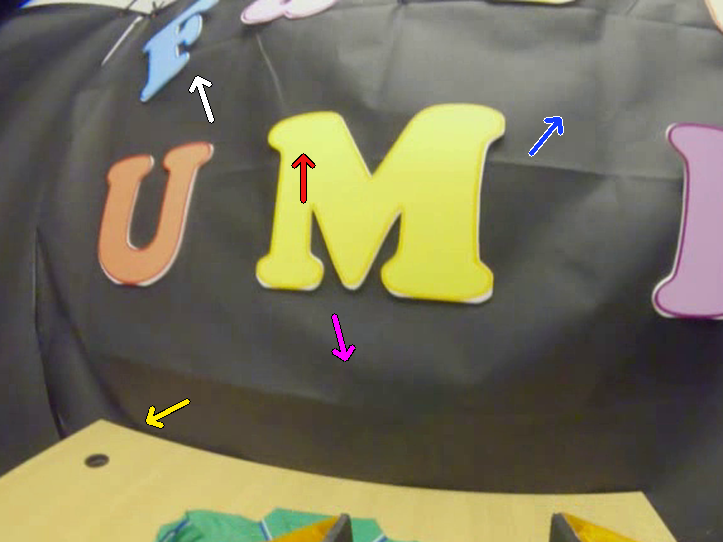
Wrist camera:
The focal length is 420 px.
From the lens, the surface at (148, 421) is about 708 mm away.
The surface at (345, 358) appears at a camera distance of 570 mm.
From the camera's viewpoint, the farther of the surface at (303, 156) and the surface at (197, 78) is the surface at (197, 78).
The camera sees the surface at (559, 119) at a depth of 498 mm.
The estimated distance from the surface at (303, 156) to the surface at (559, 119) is 378 mm.
